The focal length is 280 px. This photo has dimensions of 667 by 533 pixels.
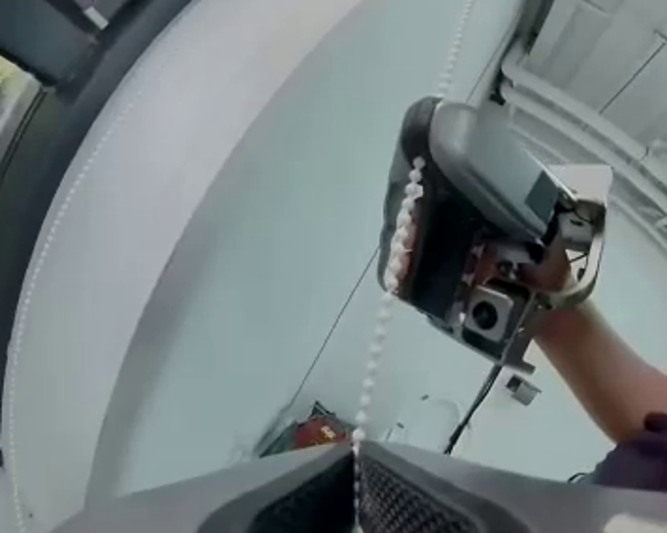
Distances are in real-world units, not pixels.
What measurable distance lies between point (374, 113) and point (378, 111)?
0.46 inches

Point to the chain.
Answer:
(380, 340)

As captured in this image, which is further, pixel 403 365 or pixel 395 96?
pixel 403 365

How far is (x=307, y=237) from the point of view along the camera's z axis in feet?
1.367

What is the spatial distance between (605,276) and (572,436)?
1.109 metres

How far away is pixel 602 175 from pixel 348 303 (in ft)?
3.135

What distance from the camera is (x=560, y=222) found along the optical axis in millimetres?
144

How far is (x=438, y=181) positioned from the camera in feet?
0.349

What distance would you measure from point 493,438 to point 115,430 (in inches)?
73.77

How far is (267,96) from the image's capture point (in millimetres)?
212

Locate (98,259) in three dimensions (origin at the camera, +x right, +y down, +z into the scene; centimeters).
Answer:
(-22.0, -1.2, 22.9)

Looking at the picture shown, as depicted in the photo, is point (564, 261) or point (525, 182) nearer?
point (525, 182)

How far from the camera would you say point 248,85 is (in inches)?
8.61

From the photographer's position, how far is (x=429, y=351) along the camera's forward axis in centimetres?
143.6

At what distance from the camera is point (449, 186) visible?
0.106m

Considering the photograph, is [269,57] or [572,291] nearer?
[572,291]

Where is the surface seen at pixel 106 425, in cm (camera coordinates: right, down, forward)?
(-22.0, 14.2, 20.5)

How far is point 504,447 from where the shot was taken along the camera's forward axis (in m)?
1.341
